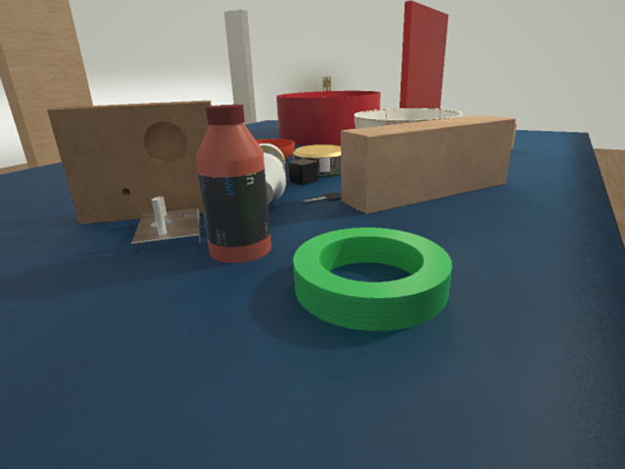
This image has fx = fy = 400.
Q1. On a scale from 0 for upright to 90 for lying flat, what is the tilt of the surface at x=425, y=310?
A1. 0°

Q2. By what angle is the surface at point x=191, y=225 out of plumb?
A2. 90°

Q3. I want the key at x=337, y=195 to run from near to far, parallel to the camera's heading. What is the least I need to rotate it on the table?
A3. 66°

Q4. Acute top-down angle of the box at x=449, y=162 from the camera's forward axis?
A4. 64°

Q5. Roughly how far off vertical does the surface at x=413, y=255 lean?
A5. 1°

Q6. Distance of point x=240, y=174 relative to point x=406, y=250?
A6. 14 centimeters

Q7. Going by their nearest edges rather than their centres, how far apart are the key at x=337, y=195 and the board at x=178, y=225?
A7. 12 centimeters

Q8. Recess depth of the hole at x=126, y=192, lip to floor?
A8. 1 centimeter

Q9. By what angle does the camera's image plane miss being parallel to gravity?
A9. 23°

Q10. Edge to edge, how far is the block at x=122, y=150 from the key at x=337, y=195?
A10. 10 centimeters

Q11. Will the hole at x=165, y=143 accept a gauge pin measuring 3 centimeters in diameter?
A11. yep

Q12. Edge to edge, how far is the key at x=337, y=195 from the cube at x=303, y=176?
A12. 6 centimeters

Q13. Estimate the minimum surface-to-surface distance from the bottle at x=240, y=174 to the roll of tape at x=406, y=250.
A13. 5 centimeters

